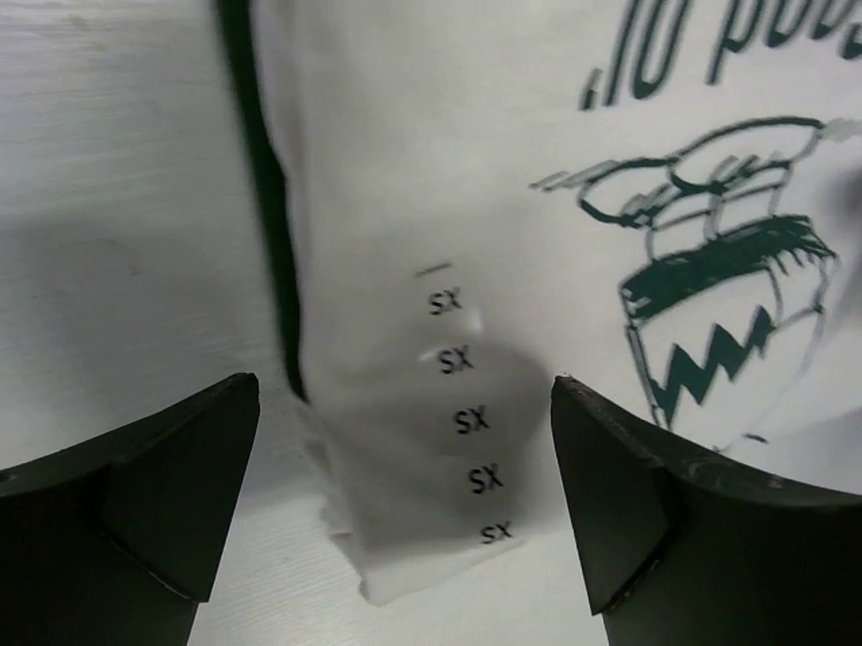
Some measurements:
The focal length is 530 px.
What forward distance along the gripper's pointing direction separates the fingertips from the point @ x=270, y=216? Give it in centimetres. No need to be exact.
About 3cm.
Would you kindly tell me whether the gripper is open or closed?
Open
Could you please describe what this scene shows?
A white, soft-looking item with dark green printing lies on a pale surface, between two dark gripper fingers. The printing includes part of some lettering and a line drawing with a zigzag pattern, and small dark size marks run along one side. A dark green strip runs along the item's upper left edge.
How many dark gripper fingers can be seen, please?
Two
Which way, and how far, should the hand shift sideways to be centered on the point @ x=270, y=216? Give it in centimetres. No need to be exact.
Left by 3cm.
